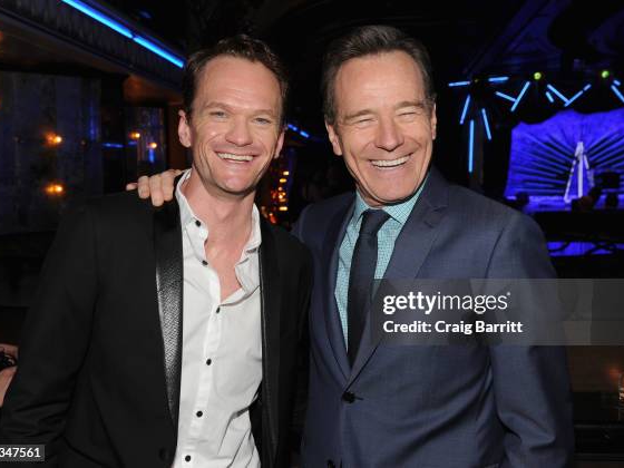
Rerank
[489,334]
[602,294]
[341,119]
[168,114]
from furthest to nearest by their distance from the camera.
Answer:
[168,114] → [602,294] → [341,119] → [489,334]

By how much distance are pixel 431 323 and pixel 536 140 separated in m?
14.3

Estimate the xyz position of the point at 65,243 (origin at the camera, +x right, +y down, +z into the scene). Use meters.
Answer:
(-0.80, 0.03, 1.76)

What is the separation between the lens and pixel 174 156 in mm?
19189

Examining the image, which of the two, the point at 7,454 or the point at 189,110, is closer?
the point at 7,454

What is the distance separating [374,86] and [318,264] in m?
0.72

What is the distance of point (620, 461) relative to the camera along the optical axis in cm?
307

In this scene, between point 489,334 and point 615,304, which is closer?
point 489,334

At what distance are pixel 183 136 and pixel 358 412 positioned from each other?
1267 mm

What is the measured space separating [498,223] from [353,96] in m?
0.66

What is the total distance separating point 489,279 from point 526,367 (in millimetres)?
271

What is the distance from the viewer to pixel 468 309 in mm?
1704

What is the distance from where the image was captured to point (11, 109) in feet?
38.3

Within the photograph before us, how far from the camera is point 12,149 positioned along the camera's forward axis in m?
11.7

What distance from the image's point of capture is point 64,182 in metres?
12.5

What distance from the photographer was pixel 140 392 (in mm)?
1741

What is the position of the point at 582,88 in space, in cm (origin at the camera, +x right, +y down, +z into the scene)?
(621, -334, 1259)

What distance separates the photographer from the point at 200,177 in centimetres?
206

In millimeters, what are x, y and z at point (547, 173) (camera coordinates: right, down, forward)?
(6193, -1596, 14398)

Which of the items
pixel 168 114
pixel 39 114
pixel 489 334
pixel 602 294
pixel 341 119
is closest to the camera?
pixel 489 334

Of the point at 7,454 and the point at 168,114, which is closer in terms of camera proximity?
the point at 7,454

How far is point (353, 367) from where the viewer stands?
1721mm

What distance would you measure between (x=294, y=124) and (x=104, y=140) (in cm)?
1121
